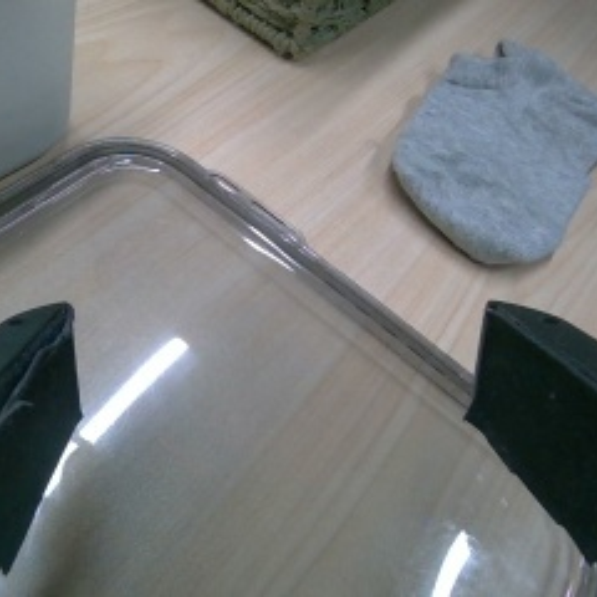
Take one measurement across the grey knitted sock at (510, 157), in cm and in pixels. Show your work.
True span ≈ 7.6 cm
Opposite edges: (423, 101), (577, 200)
Span in the image = √((577 − 423)² + (200 − 101)²) = 183 px
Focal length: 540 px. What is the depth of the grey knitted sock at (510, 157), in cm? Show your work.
Distance from the camera = focal length × true span ÷ span in the image = 540 × 7.6 ÷ 183 = 22.4 cm
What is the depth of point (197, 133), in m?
0.20
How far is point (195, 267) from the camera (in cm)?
16.9
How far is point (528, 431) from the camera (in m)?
0.08
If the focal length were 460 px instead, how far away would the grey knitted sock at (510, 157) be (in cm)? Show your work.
Distance from the camera = focal length × true span ÷ span in the image = 460 × 7.6 ÷ 183 = 19.1 cm
